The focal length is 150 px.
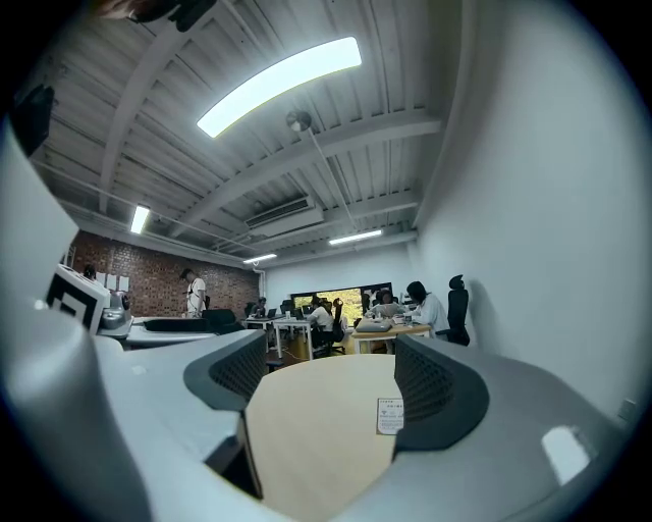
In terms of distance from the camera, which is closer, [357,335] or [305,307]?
[357,335]

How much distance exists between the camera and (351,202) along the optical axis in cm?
288.0

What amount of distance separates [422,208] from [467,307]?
184.9 cm

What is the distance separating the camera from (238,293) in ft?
15.171

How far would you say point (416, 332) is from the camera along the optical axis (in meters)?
1.272

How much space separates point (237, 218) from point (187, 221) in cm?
99.5

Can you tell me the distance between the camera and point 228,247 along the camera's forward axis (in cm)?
373.1

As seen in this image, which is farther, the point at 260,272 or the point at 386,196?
the point at 260,272

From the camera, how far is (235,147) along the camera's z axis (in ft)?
4.683

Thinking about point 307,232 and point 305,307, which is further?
point 307,232

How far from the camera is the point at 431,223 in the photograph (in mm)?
2421

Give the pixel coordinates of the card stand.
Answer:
[390, 416]

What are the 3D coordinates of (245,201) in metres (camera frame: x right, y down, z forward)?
(-1.479, -1.059, 2.457)

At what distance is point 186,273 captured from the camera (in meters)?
2.181

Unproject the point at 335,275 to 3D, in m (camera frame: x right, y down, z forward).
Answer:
(0.225, 0.452, 4.659)

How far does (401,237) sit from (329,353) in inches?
120.02

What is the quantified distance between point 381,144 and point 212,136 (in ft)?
5.988

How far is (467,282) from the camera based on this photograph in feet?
5.088
